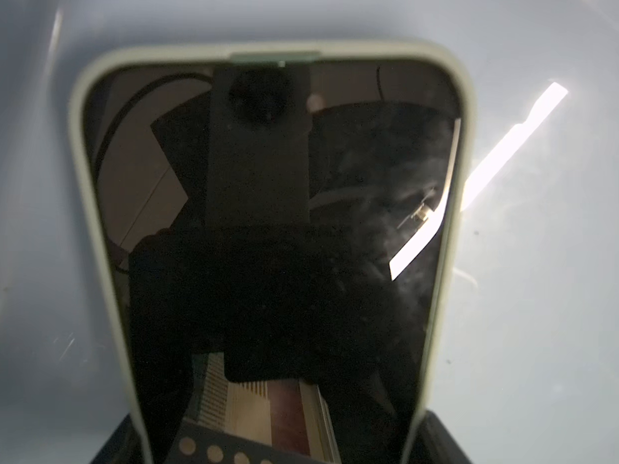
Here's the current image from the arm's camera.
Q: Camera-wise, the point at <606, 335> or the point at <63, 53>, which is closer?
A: point at <63, 53>
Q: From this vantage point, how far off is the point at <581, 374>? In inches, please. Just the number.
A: 3.9
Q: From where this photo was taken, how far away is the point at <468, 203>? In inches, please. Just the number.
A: 3.1
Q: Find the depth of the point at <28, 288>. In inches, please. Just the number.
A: 2.8
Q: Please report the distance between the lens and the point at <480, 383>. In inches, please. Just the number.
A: 3.8
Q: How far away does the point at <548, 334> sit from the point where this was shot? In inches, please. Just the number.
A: 3.7
